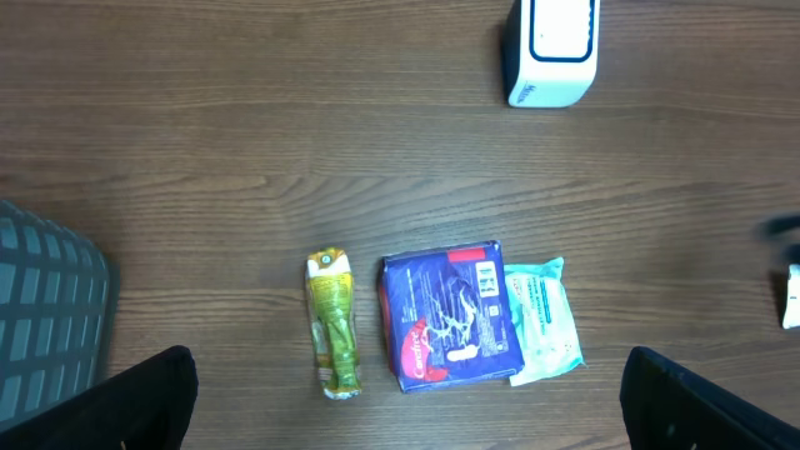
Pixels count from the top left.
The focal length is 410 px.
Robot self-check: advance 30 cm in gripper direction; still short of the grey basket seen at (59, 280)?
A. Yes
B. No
B
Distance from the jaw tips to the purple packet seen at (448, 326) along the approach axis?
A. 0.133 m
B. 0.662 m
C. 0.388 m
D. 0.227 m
D
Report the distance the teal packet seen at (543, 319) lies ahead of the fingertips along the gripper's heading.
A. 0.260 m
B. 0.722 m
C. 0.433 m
A
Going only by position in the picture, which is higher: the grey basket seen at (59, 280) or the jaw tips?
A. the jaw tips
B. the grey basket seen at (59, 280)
B
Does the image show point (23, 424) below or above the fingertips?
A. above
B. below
B
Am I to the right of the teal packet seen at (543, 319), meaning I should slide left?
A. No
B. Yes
A
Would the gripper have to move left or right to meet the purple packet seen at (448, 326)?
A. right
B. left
A
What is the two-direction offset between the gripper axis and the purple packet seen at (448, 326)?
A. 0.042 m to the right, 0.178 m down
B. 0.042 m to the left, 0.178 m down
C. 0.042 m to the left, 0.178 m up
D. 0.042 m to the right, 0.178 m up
A
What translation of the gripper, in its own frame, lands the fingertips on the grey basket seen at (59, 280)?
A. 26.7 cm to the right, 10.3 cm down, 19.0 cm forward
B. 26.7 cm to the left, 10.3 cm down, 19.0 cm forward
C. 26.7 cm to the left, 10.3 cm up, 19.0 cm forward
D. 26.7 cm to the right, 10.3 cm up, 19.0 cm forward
B
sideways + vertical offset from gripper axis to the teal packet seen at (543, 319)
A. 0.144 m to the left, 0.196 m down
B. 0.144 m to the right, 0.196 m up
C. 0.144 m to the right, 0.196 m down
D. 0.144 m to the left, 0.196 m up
C
